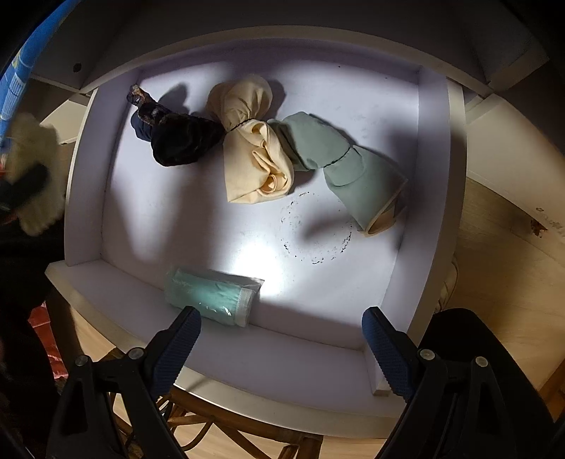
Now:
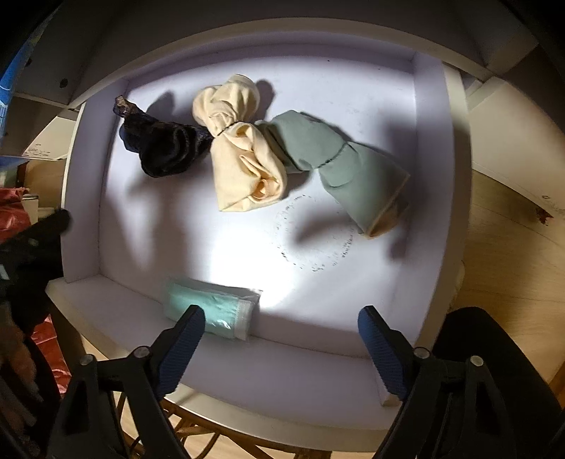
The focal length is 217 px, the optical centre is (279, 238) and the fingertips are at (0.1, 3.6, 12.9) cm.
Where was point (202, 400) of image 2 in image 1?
[210, 386]
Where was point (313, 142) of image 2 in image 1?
[320, 143]
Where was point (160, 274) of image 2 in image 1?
[163, 262]
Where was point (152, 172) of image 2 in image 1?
[164, 161]
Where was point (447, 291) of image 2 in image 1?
[436, 289]
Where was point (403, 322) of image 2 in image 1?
[394, 318]
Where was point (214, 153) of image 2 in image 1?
[226, 147]
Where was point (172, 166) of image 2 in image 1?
[184, 156]
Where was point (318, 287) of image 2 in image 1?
[317, 280]
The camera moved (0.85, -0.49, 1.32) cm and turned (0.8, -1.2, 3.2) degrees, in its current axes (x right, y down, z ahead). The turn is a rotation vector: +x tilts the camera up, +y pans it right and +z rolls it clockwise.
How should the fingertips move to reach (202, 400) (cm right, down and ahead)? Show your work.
Match in image 1: (210, 386)
Lens distortion: too large to triangulate
Depth ≈ 13.9 cm
Right of the camera ≈ -6.6 cm
Down from the camera ≈ 13.9 cm
Offset = (right, down, depth) - fingertips = (-6.6, 13.9, 13.9) - (0.1, 3.6, 12.9) = (-6.7, 10.3, 1.0) cm
Between the fingers? no
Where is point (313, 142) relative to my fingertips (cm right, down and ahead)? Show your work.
Match in image 1: (320, 143)
Lens distortion: small
With the camera's turn undone = (320, 143) rotated by (-0.8, 1.2, -3.2) degrees = (319, 144)
Disparity in x = 319 - 313 = 6 px, too small to triangulate
Depth ≈ 16.9 cm
Right of the camera ≈ 2.9 cm
Down from the camera ≈ -8.2 cm
Offset = (right, down, depth) - fingertips = (2.9, -8.2, 16.9) - (0.1, 3.6, 12.9) = (2.8, -11.8, 4.0) cm
Between the fingers? no
